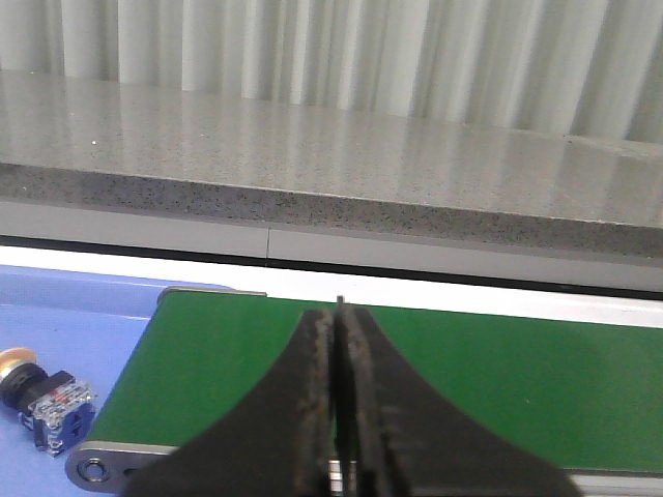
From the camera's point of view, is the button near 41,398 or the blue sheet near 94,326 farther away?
blue sheet
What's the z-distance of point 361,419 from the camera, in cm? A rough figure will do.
7
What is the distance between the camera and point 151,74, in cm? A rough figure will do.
105
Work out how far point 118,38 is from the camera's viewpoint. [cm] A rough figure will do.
101
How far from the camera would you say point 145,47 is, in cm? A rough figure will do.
103
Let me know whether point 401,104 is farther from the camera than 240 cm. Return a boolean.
False
